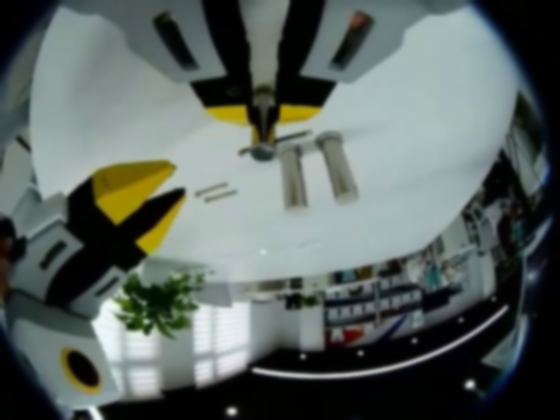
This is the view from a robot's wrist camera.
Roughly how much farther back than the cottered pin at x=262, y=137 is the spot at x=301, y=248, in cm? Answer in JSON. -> {"value_cm": 38.1}
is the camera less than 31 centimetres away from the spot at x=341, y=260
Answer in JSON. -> {"value": false}
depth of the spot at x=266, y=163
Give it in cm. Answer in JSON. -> {"value_cm": 18.9}
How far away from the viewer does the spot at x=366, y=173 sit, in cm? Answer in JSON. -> {"value_cm": 20.2}
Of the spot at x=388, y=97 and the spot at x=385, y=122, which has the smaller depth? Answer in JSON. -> {"value": "spot at x=388, y=97"}
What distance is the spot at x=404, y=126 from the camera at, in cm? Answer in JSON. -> {"value_cm": 13.4}
